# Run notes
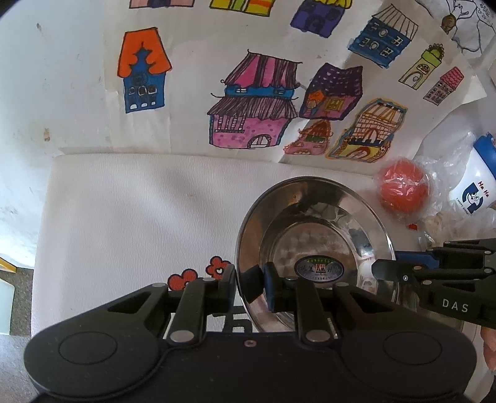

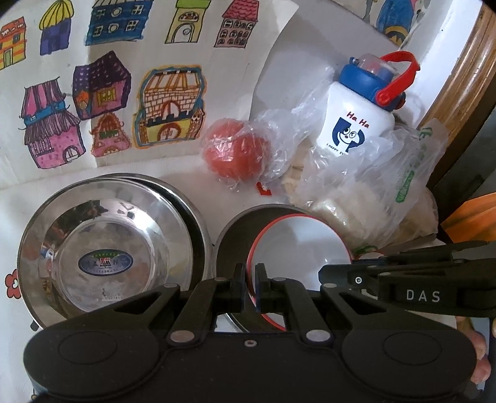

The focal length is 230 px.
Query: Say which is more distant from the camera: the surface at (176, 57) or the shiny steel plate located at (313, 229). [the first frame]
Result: shiny steel plate located at (313, 229)
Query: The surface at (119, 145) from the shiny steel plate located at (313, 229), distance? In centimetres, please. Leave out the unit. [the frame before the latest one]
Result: 20.6
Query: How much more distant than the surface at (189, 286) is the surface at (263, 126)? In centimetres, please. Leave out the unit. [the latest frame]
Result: 8.5
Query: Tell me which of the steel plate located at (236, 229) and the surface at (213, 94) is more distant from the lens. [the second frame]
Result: surface at (213, 94)
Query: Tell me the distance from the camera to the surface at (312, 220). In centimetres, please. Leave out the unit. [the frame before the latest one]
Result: 19.9
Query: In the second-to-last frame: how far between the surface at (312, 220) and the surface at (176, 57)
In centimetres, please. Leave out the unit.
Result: 17.4
